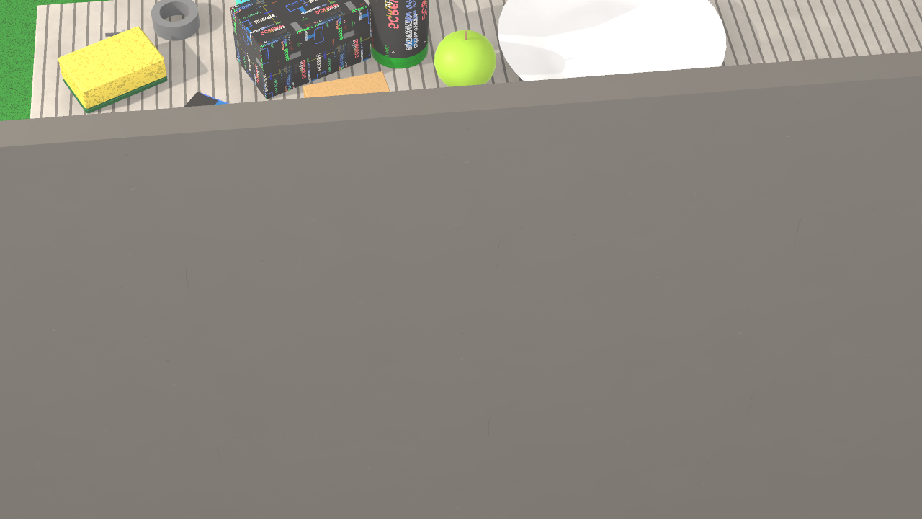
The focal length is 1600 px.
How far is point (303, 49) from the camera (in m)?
1.619
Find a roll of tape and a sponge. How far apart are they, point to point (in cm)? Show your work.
Roll of tape: at (175, 27), depth ≈ 168.1 cm
Sponge: at (112, 69), depth ≈ 161.7 cm
Difference in the image plane ≈ 7.3 cm
Depth difference = 168.1 − 161.7 = 6.4 cm
Straight-line distance = √(difference in the image plane² + depth difference²) = √(7.3² + 6.4²) = 9.7 cm
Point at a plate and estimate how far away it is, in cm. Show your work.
Pixel: (609, 37)
Edges: (499, 40), (725, 40)
Apparent size = 725 − 499 = 226 px
Real size ≈ 23.8 cm
Depth = focal length × real size ÷ apparent size = 1600 × 23.8 ÷ 226 = 168.5 cm
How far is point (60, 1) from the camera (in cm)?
313.3
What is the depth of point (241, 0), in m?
1.667
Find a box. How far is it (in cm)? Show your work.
Pixel: (299, 40)
Edges: (235, 50), (369, 45)
Apparent size = √((369 − 235)² + (50 − 45)²) = 134 px
Real size ≈ 13.8 cm
Depth = focal length × real size ÷ apparent size = 1600 × 13.8 ÷ 134 = 164.8 cm
